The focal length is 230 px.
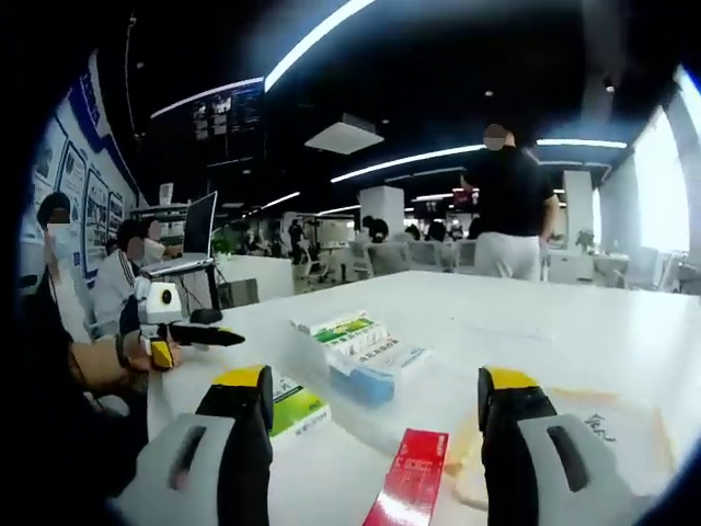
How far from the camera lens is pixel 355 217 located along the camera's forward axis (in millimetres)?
5352

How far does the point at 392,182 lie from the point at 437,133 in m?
1.933

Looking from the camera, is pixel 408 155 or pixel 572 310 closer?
pixel 572 310

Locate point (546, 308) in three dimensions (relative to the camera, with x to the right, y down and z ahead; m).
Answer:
(0.469, 0.115, 0.504)

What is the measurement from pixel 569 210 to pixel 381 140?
366.3cm

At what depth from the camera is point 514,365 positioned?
11.21 inches

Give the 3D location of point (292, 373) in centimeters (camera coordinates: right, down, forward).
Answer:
(-12.2, 15.8, 30.2)

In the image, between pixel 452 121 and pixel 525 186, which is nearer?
pixel 525 186

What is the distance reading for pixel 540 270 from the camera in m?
1.198

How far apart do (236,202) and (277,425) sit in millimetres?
5667

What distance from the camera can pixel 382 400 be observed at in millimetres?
240

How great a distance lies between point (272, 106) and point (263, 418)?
349.7 cm

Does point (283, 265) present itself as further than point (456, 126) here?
No

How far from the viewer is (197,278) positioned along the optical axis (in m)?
1.366

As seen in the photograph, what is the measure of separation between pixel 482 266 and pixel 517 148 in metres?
0.786

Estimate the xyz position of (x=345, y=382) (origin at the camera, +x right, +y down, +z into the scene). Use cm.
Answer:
(-3.7, 14.3, 25.8)

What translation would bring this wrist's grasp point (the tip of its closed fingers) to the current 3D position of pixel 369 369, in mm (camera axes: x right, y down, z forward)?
(-18, 64, 122)

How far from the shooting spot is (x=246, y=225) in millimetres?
4704

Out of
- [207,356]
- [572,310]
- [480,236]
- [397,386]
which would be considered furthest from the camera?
[480,236]

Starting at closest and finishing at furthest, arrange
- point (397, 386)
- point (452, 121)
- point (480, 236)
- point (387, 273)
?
point (397, 386), point (480, 236), point (387, 273), point (452, 121)

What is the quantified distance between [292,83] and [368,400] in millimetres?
3075

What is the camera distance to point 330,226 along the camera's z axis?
5023mm

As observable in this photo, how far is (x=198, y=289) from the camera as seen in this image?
1374 millimetres

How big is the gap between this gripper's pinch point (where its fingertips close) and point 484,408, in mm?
60

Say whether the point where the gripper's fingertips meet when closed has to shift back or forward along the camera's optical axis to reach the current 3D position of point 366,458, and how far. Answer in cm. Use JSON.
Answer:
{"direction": "forward", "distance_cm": 3.0}

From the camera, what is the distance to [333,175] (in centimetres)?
474.7

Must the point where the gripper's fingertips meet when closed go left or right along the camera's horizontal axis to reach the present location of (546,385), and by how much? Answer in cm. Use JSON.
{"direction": "right", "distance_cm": 21.9}
